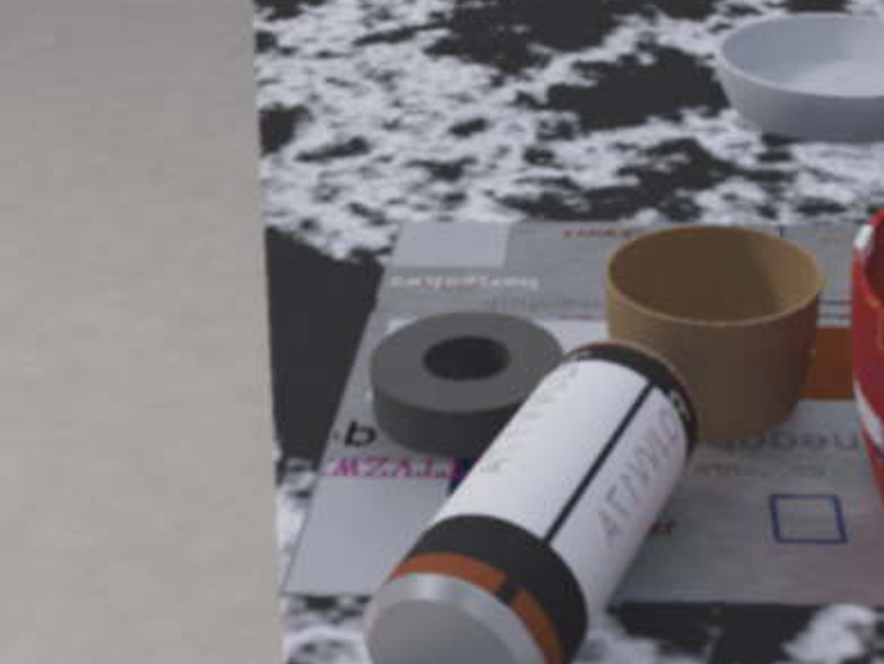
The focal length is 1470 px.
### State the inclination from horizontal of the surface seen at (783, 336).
About 88 deg.

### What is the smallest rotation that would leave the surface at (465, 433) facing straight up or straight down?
About 90 deg.

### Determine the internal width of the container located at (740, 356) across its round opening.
About 75 millimetres.

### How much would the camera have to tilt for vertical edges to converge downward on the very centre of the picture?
About 60 deg.

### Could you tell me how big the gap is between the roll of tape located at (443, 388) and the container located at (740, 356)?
About 17 millimetres.

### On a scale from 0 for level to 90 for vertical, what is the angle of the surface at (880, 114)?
About 72 deg.

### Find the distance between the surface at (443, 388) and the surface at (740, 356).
About 103 millimetres.

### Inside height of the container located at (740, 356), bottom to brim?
About 47 millimetres.

